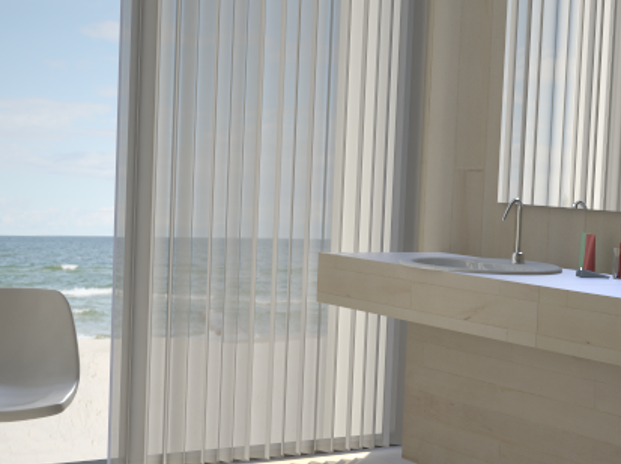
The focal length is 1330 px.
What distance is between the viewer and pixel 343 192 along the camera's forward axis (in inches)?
189

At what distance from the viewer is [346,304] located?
4.55 m

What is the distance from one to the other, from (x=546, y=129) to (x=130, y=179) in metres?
1.39

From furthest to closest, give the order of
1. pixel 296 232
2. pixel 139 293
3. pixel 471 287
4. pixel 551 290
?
pixel 296 232, pixel 139 293, pixel 471 287, pixel 551 290

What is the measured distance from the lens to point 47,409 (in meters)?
3.70

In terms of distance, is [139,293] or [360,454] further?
[360,454]

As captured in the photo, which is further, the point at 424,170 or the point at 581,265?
the point at 424,170

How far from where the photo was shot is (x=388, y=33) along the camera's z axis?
4883 mm

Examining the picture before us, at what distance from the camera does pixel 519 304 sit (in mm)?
3751

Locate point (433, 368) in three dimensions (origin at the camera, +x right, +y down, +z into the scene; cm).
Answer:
(45, 49, 478)

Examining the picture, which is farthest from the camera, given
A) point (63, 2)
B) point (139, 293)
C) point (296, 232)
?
point (63, 2)

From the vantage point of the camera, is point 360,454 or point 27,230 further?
point 27,230

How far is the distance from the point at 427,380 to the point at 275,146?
1010 millimetres

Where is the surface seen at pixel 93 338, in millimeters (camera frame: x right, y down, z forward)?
(-2346, 1168, 14753)

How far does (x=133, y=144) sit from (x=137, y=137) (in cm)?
8

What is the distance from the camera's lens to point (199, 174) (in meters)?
4.57

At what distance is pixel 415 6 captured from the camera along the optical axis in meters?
4.96

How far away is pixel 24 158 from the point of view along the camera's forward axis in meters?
14.4

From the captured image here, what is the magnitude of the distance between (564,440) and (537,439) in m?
0.13

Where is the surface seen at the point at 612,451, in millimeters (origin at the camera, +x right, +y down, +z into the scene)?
(919, 669, 3978)

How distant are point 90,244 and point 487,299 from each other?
11.2 meters

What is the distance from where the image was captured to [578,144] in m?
4.29

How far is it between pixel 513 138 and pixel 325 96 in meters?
0.69
